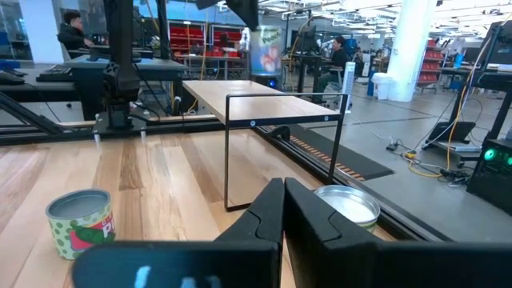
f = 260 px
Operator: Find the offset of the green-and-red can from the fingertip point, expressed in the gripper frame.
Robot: left by 203 millimetres, down by 117 millimetres, forward by 135 millimetres
